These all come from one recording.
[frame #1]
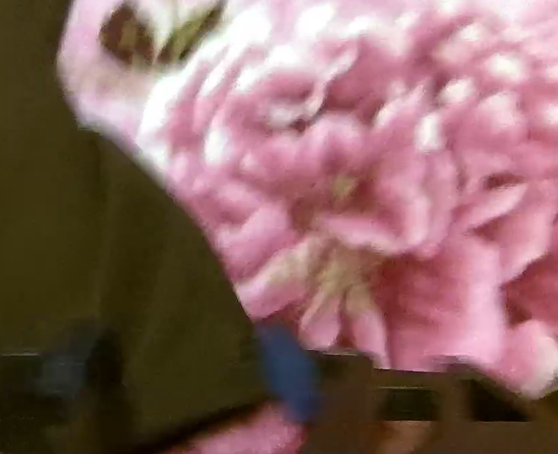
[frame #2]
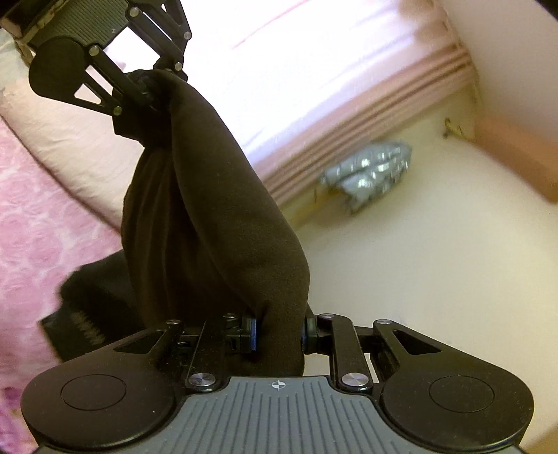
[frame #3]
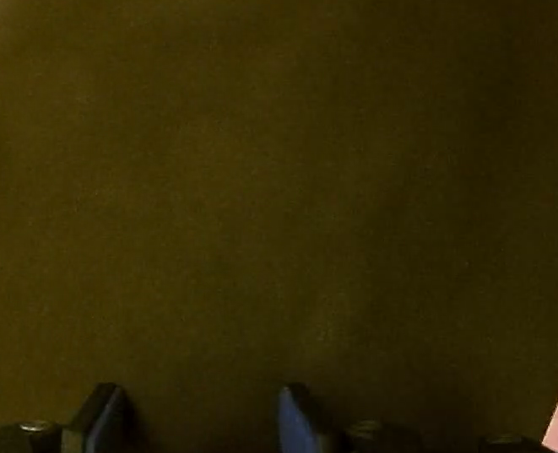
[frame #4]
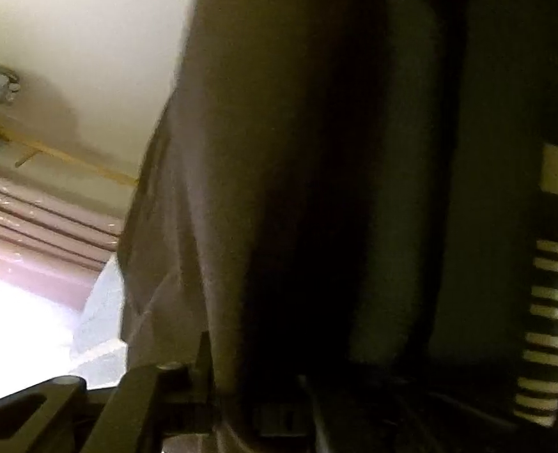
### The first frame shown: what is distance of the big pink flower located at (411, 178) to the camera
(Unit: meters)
0.180 metres.

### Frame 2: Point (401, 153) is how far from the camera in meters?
2.238 metres.

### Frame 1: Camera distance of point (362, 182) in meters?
0.180 metres.

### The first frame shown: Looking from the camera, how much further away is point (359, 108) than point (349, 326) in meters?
0.031 metres.

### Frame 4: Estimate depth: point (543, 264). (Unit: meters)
0.099 metres.

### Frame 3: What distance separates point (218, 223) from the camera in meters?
0.170 metres.

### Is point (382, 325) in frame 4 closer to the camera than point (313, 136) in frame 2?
Yes.

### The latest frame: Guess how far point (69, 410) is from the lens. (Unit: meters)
0.077 metres.

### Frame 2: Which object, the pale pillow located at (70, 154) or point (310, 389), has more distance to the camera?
The pale pillow located at (70, 154).

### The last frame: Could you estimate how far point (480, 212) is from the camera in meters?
0.100 metres.

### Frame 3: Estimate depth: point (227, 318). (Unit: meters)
0.167 metres.

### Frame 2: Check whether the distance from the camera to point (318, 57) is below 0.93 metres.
No.

